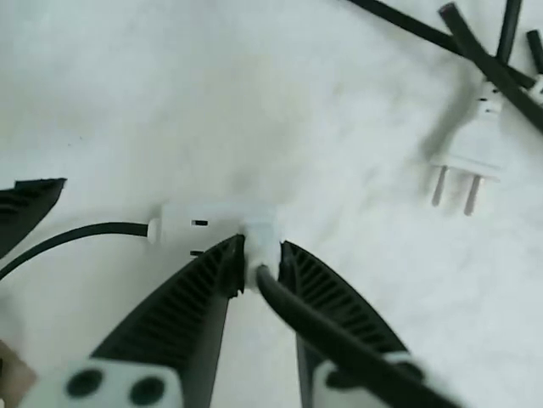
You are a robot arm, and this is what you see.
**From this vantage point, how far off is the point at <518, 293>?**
~0.153 m

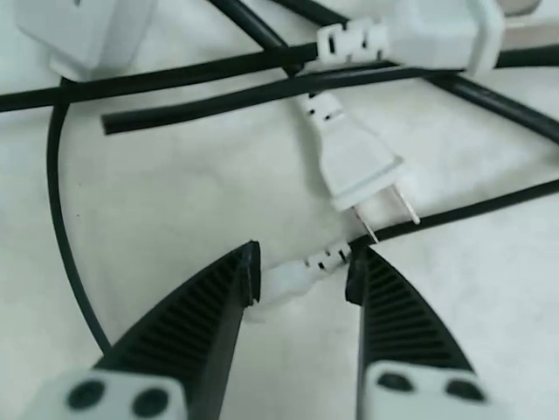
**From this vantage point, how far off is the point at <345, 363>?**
~0.142 m

